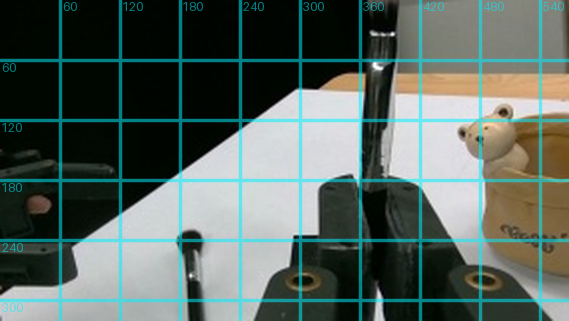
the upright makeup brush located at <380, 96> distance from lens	3.5 inches
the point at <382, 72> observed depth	3.4 inches
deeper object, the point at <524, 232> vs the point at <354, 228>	The point at <524, 232>
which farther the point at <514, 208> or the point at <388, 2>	The point at <514, 208>
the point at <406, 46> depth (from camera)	67.8 inches
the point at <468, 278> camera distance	2.7 inches
